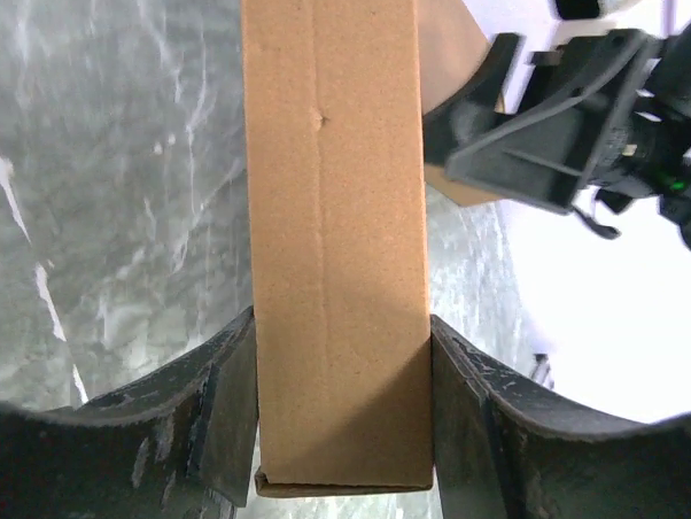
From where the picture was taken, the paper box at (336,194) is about 0.126m away.
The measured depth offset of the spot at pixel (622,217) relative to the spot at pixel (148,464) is 0.551m.
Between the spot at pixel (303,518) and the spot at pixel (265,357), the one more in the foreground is the spot at pixel (265,357).
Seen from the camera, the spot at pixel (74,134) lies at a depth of 0.194m.
